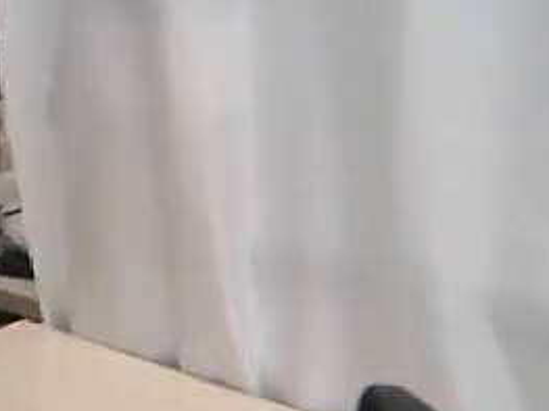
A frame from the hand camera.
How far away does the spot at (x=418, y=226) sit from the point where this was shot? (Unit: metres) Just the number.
0.669
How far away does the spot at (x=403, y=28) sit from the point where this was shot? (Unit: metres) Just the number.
0.629
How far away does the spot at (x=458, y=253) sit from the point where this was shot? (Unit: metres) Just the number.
0.657
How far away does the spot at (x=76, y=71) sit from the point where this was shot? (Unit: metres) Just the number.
0.816
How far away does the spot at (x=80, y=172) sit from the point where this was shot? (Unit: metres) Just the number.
0.854
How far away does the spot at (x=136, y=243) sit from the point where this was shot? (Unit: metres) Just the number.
0.837
